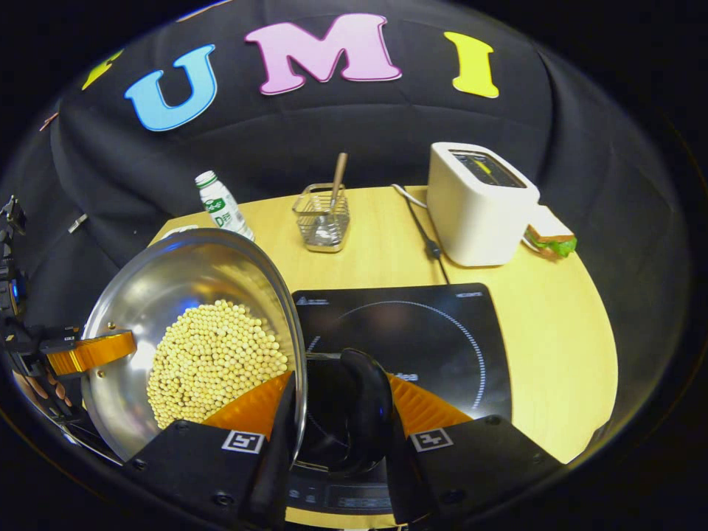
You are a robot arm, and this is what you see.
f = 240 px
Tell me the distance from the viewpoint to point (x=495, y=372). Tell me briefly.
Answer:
Along the camera's viewing axis, point (x=495, y=372) is 20.0 centimetres out.
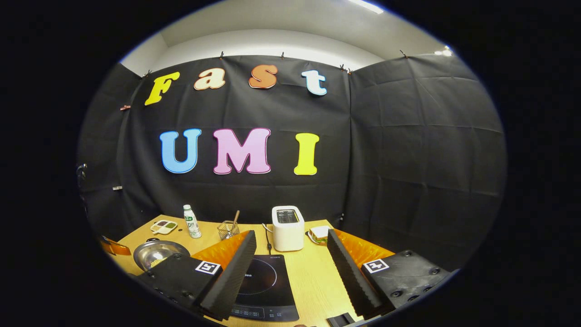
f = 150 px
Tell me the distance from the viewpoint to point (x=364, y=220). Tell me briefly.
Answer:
Along the camera's viewing axis, point (x=364, y=220) is 98.8 centimetres out.
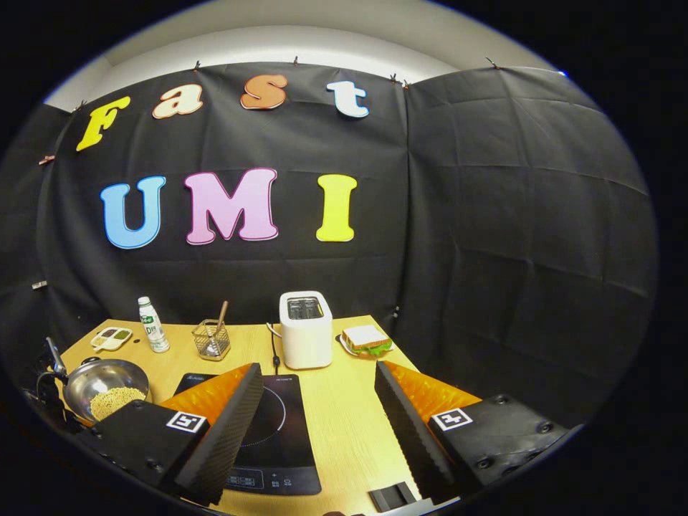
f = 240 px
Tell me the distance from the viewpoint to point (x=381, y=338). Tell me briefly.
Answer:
Along the camera's viewing axis, point (x=381, y=338) is 61.8 centimetres out.
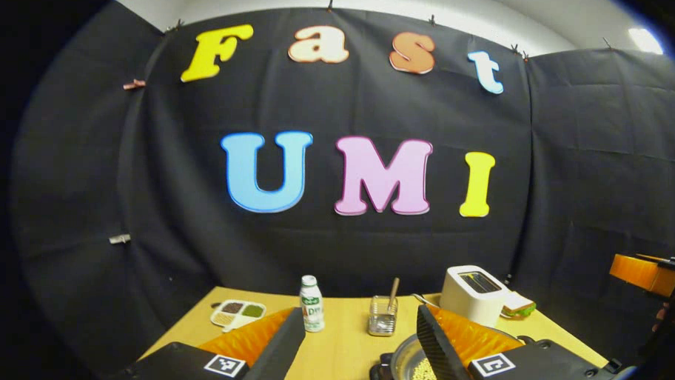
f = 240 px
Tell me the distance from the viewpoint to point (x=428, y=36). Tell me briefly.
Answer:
Along the camera's viewing axis, point (x=428, y=36) is 88.5 centimetres out.
